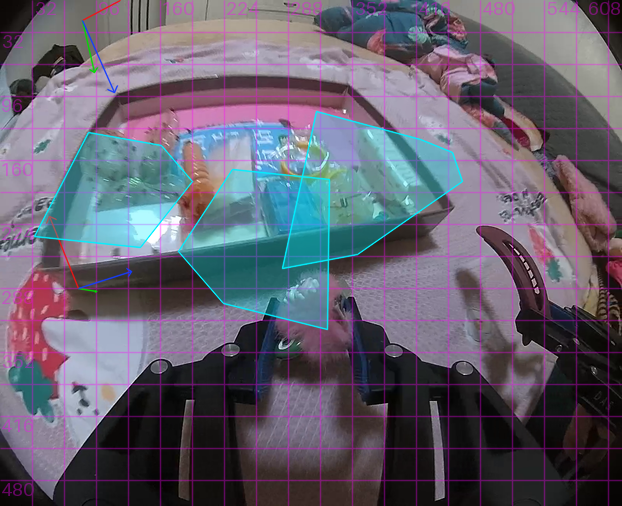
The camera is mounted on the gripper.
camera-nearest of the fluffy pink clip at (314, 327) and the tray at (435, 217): the fluffy pink clip
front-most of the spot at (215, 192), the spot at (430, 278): the spot at (215, 192)
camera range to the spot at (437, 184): 188 mm
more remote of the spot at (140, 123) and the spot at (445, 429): the spot at (140, 123)
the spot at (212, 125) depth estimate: 208 mm
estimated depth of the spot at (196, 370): 69 mm
